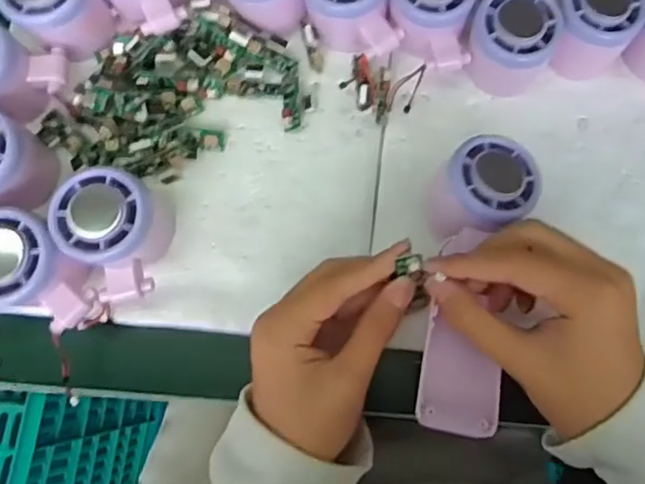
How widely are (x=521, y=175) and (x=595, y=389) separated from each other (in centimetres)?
12.4

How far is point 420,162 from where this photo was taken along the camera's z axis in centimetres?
40.7

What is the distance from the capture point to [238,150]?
1.369 ft

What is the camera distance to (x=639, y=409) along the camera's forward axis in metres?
0.304

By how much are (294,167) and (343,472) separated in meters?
0.192

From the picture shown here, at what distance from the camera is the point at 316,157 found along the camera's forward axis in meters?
0.413

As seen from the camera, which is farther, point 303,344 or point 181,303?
point 181,303

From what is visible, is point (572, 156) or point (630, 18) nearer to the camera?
point (630, 18)

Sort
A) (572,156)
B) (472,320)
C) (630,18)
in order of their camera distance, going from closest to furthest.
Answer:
(472,320), (630,18), (572,156)

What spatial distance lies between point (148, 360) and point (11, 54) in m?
0.217

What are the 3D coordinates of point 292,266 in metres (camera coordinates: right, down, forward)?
(-0.017, 0.015, 0.396)

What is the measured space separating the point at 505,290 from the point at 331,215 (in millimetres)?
131

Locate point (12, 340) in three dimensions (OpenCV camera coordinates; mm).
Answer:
(-199, 63, 429)

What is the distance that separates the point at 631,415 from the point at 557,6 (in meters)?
0.247

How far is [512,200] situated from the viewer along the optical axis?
338 mm

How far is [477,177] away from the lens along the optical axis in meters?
0.340

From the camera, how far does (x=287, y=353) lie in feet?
1.105

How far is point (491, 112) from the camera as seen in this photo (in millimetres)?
412

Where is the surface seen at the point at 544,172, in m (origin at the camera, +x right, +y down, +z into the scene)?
(0.155, -0.048, 0.406)

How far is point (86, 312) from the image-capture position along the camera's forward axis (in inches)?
15.15

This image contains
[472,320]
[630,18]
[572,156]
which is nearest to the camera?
[472,320]

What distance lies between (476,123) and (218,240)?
19.2cm
